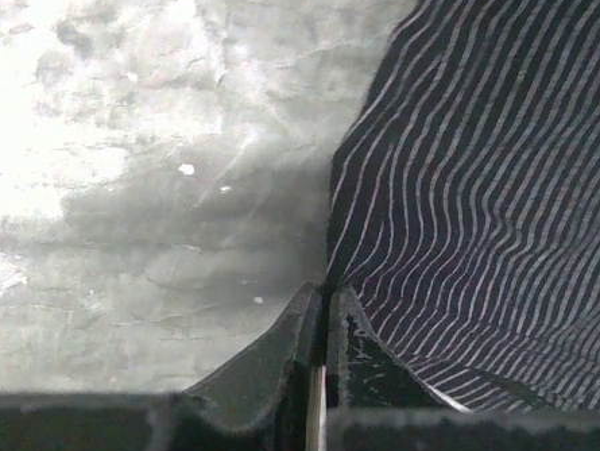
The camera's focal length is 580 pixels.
### hey which is further back, the spot at (287,442) or the spot at (154,226)
The spot at (154,226)

### How much distance separates the camera from the spot at (206,220) (millimeters)?
~160mm

### How far does the camera sit from the spot at (372,149) (millimeters)?
~160mm

### the depth at the spot at (196,350) (millimeters)?
~176mm

### Estimate, in the real 3D scene, the distance from the spot at (206,220) to the spot at (70,343). I need it in millimeters.
~51mm

### What's the camera's distance to the spot at (190,180) (millimeters)?
~155mm

### Between the spot at (196,350) and the spot at (154,226), how far is it (millimeters)?
~42mm

